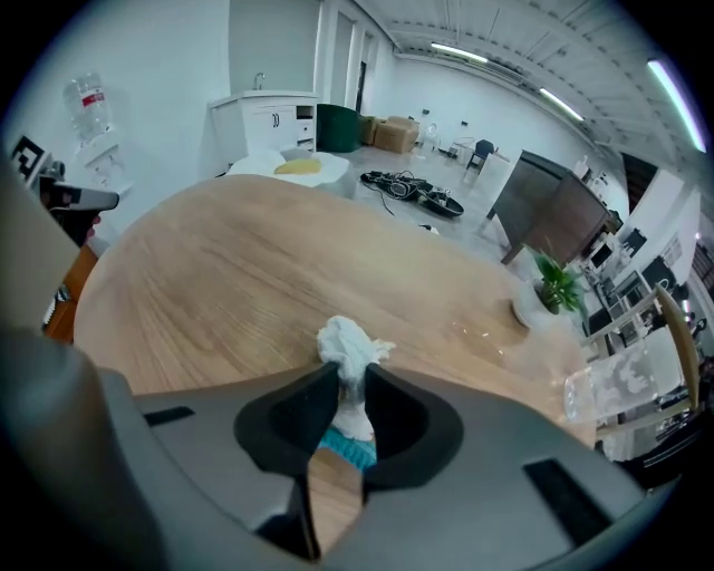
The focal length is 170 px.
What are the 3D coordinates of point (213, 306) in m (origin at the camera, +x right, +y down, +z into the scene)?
(-0.137, 0.024, 0.135)

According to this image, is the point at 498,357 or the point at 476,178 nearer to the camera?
the point at 498,357

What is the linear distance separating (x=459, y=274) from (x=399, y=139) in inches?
135.61

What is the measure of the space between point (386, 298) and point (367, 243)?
0.079 metres

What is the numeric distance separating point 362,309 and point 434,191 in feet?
4.465

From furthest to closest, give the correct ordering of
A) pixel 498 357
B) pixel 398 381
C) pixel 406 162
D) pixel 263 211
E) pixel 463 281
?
pixel 406 162 > pixel 263 211 > pixel 463 281 > pixel 498 357 > pixel 398 381

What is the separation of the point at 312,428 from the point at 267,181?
39.9 centimetres

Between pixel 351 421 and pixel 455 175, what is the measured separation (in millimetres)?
3356

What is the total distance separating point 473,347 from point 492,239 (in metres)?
1.511

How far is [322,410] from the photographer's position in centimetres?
7.8

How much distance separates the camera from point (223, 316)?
13.1 centimetres

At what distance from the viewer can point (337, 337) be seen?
11.3 cm

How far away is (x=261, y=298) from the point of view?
14.7cm

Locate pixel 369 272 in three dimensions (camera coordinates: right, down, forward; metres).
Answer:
(0.016, -0.009, 0.179)

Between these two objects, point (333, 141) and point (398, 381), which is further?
point (333, 141)

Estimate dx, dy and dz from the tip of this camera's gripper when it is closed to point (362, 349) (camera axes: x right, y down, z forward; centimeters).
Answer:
(1.2, -0.7, 0.2)

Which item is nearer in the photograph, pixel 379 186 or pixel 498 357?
pixel 498 357

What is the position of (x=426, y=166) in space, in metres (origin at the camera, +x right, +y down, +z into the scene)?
(1.169, -1.856, 2.292)

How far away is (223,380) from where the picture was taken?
10.0 centimetres

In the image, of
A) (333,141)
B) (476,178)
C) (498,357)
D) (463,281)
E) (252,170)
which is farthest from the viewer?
(476,178)

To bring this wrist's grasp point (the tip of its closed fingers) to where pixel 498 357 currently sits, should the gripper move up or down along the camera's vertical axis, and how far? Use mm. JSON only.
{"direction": "down", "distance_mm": 25}

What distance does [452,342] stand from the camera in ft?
0.460

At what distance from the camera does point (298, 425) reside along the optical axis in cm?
6.0

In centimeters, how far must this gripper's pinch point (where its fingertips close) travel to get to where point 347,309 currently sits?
5.2

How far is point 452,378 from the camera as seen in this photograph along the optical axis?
0.395 ft

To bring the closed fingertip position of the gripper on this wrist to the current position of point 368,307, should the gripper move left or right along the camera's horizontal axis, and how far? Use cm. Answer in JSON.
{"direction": "right", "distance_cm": 2.0}

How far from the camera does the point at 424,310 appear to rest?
15.8 cm
